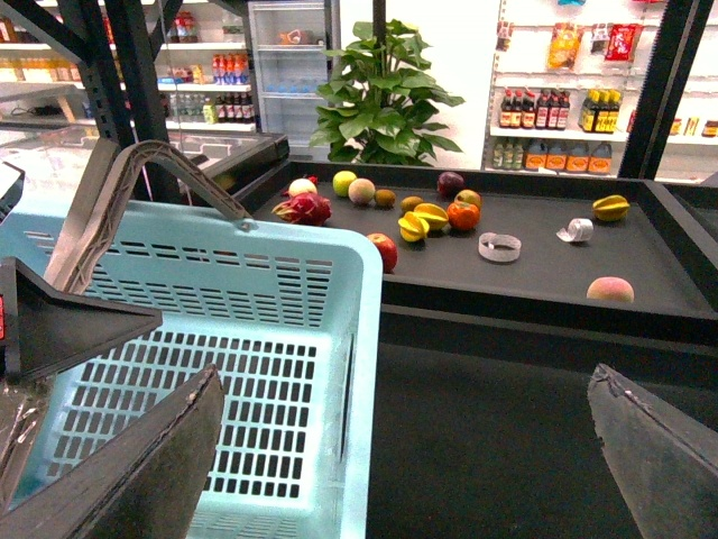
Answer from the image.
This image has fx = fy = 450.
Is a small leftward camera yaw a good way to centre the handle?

Yes.

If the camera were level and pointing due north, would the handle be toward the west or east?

West.

